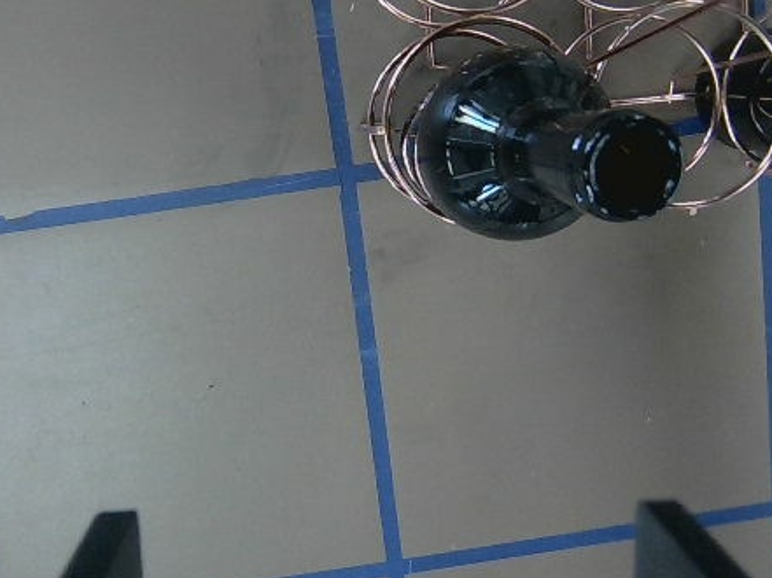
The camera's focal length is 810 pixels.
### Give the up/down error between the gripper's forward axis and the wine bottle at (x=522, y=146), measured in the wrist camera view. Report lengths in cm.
Up 7.4 cm

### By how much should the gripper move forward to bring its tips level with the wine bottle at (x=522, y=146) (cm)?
10.4 cm

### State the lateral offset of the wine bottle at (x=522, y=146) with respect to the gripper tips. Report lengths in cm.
Right 5.1 cm

